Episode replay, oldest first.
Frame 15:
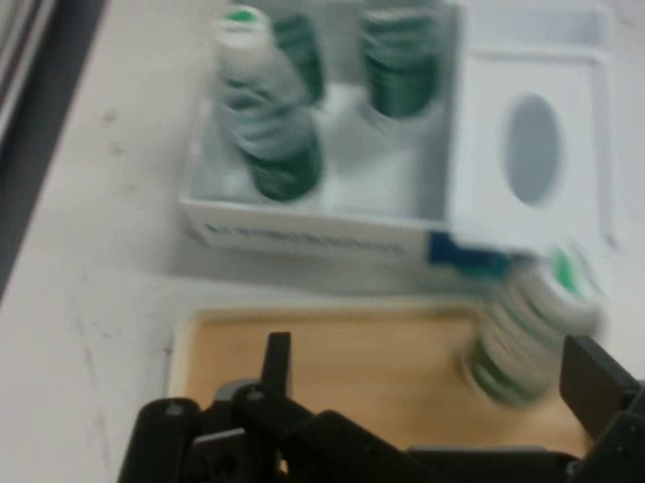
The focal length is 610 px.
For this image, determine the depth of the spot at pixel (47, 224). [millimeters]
Approx. 530 mm

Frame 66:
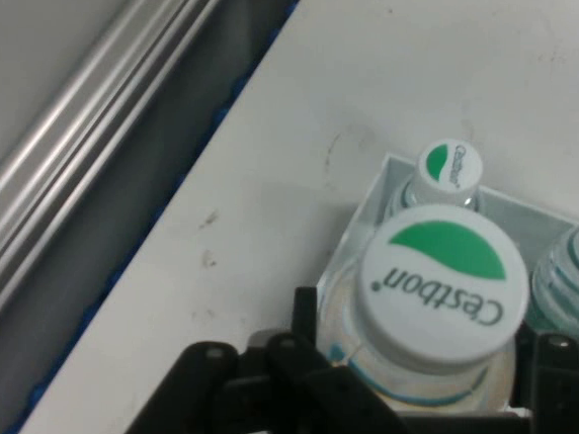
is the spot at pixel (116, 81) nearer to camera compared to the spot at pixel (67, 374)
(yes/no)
No

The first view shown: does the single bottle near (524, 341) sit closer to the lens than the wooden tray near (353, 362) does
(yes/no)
Yes

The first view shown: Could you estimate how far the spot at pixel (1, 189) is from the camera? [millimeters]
Approx. 686 mm

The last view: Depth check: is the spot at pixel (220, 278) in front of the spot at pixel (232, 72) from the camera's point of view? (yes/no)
Yes

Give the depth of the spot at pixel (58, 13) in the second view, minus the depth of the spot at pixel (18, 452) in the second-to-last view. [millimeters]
129 mm

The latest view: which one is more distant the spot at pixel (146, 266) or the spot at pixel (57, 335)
The spot at pixel (57, 335)

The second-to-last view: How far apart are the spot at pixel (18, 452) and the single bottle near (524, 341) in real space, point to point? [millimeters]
Approx. 371 mm

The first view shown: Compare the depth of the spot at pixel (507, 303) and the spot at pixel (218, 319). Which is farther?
The spot at pixel (218, 319)

